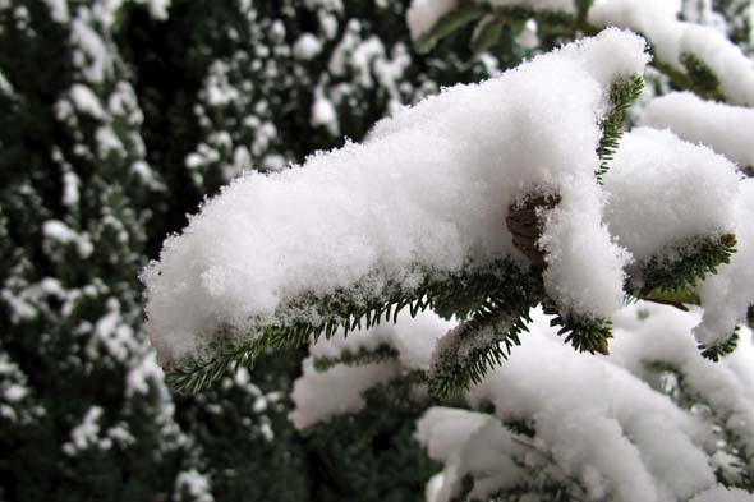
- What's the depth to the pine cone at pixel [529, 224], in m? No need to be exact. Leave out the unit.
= 0.53
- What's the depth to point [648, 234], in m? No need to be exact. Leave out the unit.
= 0.56
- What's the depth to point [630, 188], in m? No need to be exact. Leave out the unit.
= 0.59
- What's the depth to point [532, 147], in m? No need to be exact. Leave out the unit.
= 0.54
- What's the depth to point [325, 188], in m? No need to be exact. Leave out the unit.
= 0.54
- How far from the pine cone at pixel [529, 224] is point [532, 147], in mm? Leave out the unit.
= 47
